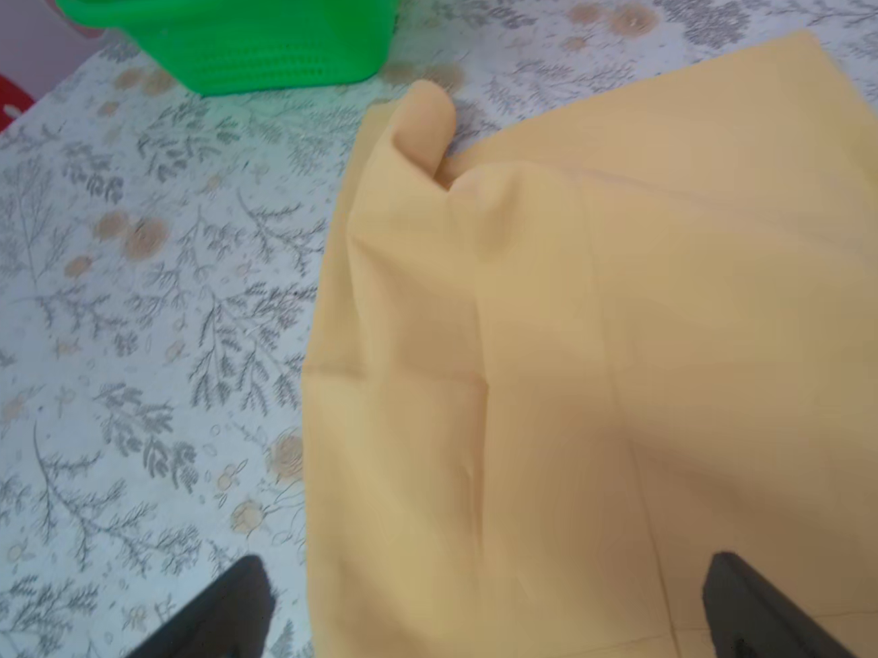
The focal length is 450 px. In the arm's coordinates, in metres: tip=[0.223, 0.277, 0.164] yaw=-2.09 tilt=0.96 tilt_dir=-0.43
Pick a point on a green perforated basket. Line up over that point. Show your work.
Green perforated basket: pixel (242, 23)
Spot straight below the gripper: (520, 583)
Offset right in the picture ~ -0.198 m
Offset up in the picture ~ 0.358 m
Picture right, in the arm's axes = (cos(yaw), sin(yaw)) = (cos(-2.09), sin(-2.09)) = (-0.496, -0.868)
Picture up, in the arm's axes = (-sin(yaw), cos(yaw)) = (0.868, -0.496)
Move = offset right * picture right + offset up * picture up = -0.198 * (-0.496, -0.868) + 0.358 * (0.868, -0.496) = (0.409, -0.006) m
Goal = tip + move = (0.223, 0.277) + (0.409, -0.006) = (0.632, 0.271) m
Length of the move = sqrt(0.409**2 + (-0.006)**2) = 0.409 m
Lined up before moving (within 0.02 m)? 0.409 >= 0.02, so no
